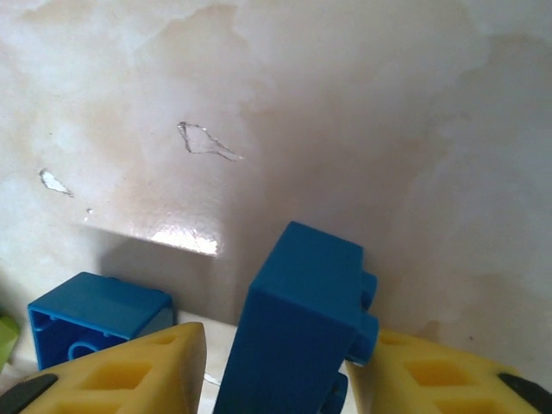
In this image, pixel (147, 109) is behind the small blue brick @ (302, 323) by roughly 3 centimeters.
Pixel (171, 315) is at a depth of 10 centimeters.
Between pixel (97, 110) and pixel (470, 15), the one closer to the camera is pixel (470, 15).
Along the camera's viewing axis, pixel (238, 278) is 9 centimeters out.
